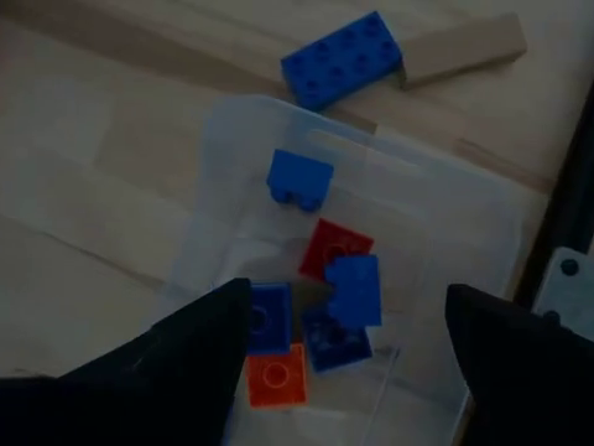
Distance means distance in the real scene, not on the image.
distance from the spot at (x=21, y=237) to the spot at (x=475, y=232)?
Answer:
10.8 inches.
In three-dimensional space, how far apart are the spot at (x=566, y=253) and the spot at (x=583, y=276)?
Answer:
0.6 inches.
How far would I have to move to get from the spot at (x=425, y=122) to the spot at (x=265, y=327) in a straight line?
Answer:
6.1 inches.
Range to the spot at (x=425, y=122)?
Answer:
9.6 inches.
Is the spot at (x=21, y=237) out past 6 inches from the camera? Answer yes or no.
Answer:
Yes.
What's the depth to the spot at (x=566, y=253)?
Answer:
8.4 inches.
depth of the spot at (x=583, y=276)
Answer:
8.4 inches.
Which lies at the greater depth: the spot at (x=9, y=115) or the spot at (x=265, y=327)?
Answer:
The spot at (x=9, y=115).
